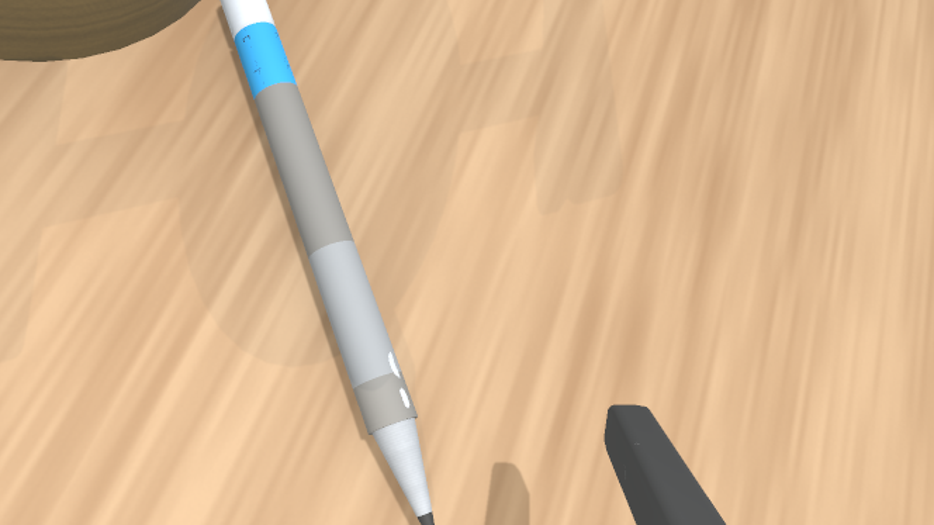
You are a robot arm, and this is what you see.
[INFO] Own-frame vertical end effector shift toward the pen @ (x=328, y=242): up
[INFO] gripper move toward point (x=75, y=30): left: 5.0 cm, up: 5.1 cm and forward: 7.2 cm
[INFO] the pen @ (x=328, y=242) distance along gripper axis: 4.6 cm
